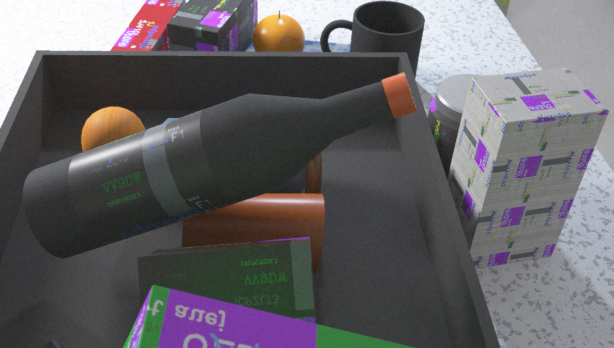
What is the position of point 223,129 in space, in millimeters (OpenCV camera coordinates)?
(-60, -32, 496)

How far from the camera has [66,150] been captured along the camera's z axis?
72.6cm

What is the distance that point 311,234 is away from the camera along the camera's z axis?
22.32 inches

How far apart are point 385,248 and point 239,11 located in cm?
36.4

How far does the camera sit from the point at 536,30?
2.766 m

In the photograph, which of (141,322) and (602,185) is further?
(602,185)

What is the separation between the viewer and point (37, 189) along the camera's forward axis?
1.728ft

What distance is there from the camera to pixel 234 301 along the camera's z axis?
47.6 cm

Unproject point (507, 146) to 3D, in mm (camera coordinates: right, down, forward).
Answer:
(154, -21, 534)

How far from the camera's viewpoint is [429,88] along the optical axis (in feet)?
2.788

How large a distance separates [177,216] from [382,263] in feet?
0.656

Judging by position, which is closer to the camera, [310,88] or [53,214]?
[53,214]

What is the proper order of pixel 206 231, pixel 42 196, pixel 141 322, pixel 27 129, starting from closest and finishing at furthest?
pixel 141 322, pixel 42 196, pixel 206 231, pixel 27 129

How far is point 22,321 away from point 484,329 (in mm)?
362

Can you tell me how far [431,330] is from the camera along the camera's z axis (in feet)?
1.873

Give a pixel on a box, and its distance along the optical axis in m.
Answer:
(213,25), 0.793 m

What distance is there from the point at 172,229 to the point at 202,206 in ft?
0.454

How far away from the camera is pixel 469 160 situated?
1.923 ft
